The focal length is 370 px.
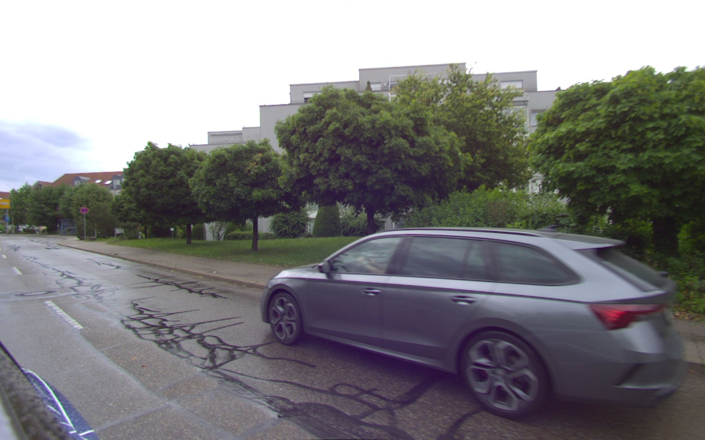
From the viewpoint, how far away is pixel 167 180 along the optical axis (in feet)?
61.3

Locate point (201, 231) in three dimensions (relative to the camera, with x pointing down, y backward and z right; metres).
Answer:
(1.34, -39.19, -15.59)

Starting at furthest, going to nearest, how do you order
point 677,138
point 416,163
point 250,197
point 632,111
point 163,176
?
point 163,176 > point 250,197 > point 416,163 > point 632,111 > point 677,138

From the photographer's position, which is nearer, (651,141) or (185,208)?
(651,141)

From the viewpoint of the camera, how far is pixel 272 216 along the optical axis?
51.1 ft

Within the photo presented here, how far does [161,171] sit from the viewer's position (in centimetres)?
1847

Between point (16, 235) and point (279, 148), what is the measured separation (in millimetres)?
94735

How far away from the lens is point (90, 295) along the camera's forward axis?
8345mm

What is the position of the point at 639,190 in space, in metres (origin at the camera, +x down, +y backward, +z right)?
(-0.43, -5.64, 4.50)

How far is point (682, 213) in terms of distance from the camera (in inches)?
223

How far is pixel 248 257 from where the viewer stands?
49.8 ft

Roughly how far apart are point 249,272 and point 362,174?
507cm

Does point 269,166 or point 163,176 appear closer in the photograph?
point 269,166

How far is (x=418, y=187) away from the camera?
1073cm

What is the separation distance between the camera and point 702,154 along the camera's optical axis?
199 inches

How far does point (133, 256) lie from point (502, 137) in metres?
18.0

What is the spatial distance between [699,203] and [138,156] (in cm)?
2220

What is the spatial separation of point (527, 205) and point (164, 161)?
17.4 meters

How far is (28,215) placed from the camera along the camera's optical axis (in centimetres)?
6466

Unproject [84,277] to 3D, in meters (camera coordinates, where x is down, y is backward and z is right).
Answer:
(1.74, -11.10, -7.96)

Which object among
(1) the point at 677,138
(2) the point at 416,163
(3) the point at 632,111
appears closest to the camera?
(1) the point at 677,138

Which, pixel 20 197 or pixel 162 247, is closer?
pixel 162 247

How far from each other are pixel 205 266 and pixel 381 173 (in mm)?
8352
